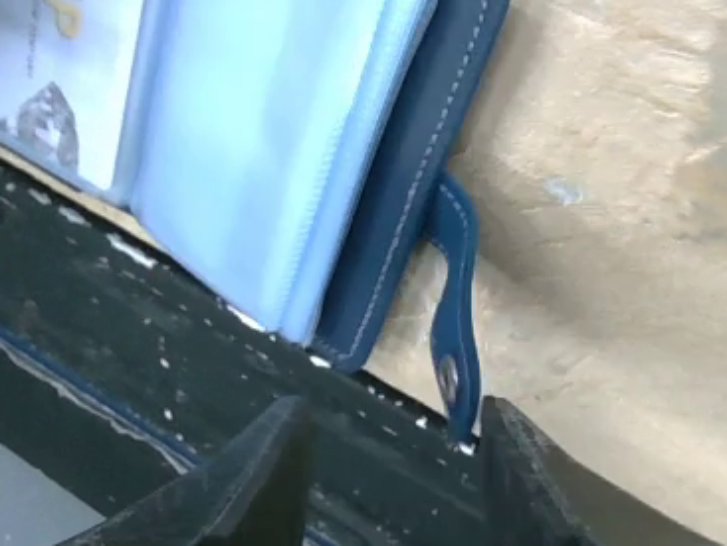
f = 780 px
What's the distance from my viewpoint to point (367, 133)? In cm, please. About 17 centimetres.
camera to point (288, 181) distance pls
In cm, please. Its depth is about 18 centimetres.
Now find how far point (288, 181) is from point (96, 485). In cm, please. Around 16 centimetres.
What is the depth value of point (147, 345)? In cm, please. It's roughly 25 centimetres from the lens.
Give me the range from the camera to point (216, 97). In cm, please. Estimated at 19 centimetres.
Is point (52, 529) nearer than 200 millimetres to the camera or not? No.
